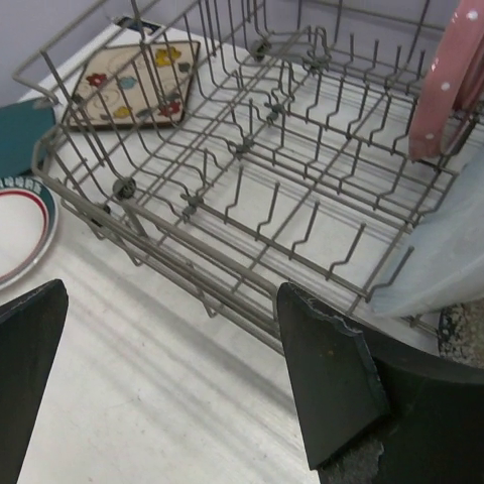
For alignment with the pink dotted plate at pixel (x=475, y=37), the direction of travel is right.
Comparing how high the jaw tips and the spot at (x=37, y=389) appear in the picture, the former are higher.
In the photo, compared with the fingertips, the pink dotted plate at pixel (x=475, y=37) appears higher.
